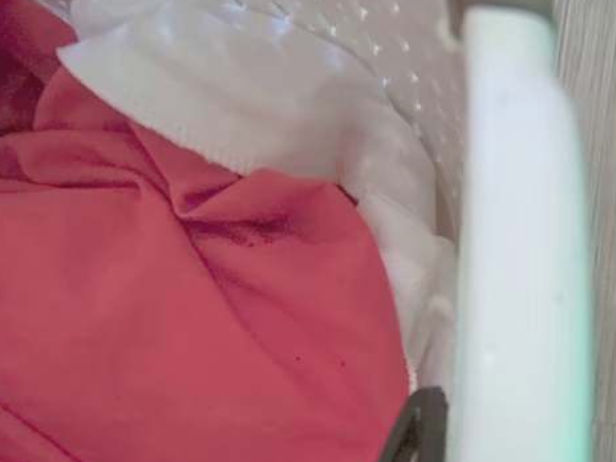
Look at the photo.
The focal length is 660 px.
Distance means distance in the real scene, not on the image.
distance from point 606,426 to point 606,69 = 209 millimeters
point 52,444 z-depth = 196 millimeters
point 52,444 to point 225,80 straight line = 111 millimeters
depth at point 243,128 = 196 millimeters
